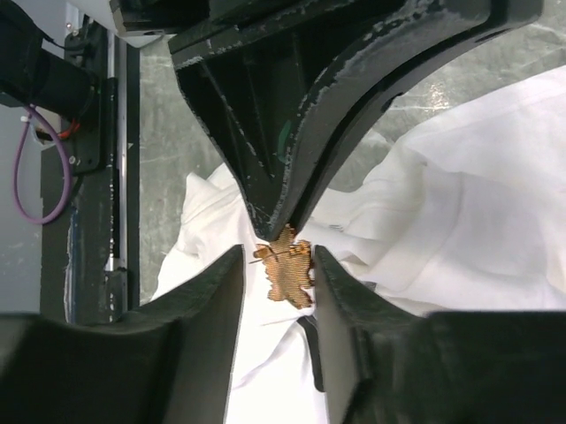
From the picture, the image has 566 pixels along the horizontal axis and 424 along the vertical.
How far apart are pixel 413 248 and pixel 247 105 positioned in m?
0.132

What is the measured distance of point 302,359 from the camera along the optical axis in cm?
28.6

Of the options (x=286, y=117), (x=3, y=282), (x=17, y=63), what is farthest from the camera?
(x=3, y=282)

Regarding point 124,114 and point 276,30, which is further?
point 124,114

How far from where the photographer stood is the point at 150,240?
373 millimetres

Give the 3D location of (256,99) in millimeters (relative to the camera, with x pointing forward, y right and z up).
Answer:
(120, -11, 38)

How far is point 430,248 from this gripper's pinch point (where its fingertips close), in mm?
99

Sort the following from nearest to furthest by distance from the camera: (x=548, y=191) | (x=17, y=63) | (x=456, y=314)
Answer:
(x=456, y=314)
(x=548, y=191)
(x=17, y=63)

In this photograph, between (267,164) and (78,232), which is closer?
(267,164)

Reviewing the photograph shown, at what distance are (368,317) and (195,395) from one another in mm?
40

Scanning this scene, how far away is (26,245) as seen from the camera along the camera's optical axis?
447mm

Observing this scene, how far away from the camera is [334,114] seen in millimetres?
93

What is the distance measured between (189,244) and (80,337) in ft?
0.899

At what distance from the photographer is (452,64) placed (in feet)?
0.908

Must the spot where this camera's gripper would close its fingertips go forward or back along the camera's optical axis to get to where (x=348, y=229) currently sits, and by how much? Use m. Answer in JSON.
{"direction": "forward", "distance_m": 0.101}

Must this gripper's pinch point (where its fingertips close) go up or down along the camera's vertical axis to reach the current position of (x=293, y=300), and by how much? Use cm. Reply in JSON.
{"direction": "down", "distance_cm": 2.2}

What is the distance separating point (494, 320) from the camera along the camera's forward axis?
34 mm

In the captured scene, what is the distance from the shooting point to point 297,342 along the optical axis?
0.289 m

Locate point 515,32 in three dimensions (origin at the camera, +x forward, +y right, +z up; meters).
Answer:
(0.263, 0.172, 0.136)

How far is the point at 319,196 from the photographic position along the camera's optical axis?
0.463ft

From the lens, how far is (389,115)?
29.2 centimetres

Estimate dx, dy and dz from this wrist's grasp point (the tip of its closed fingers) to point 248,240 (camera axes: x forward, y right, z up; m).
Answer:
(0.141, -0.029, -0.007)

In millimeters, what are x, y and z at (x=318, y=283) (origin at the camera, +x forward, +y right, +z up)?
(117, 10, -25)

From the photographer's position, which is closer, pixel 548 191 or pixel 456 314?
pixel 456 314

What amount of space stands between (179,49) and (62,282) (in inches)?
15.81

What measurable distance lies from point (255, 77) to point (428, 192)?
146 mm

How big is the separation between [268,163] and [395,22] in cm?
7.9
